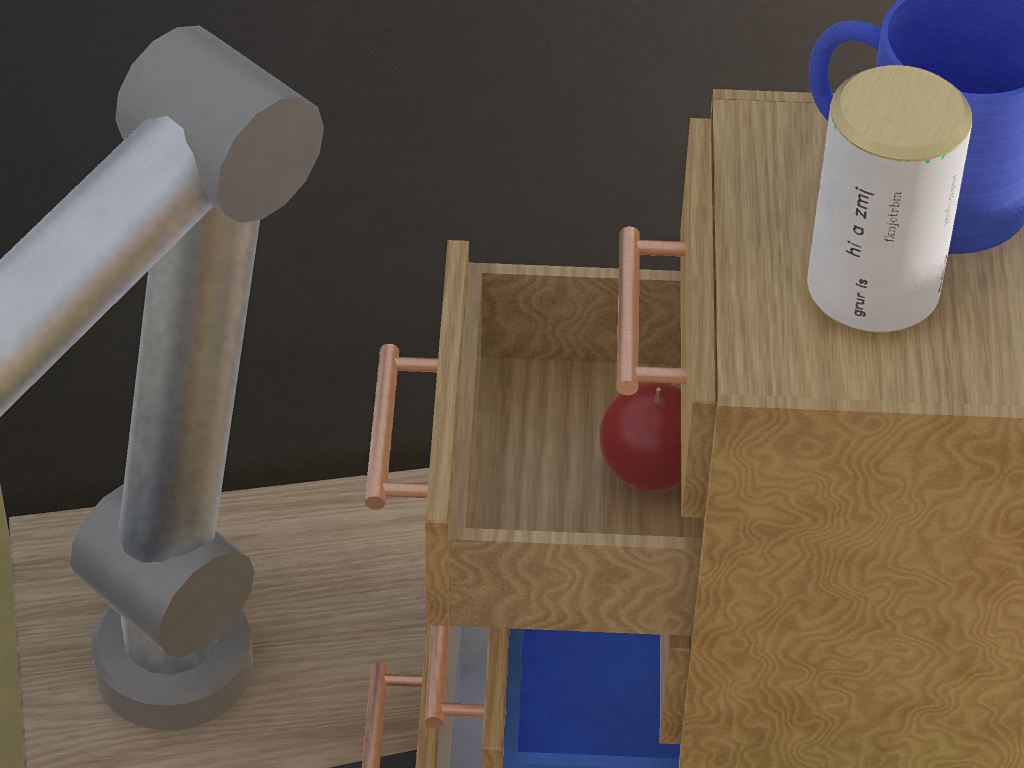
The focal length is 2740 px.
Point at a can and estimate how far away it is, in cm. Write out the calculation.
Position in the image: (887, 197)
Opposite edges: (861, 330), (910, 67)
Apparent size = sqrt((910 - 861)^2 + (330 - 67)^2) = 268 px
Real size: about 13.3 cm
Depth = focal length * real size / apparent size = 2740 * 13.3 / 268 = 136.0 cm
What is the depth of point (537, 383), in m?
1.582
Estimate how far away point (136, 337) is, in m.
1.934
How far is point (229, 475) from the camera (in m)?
2.057
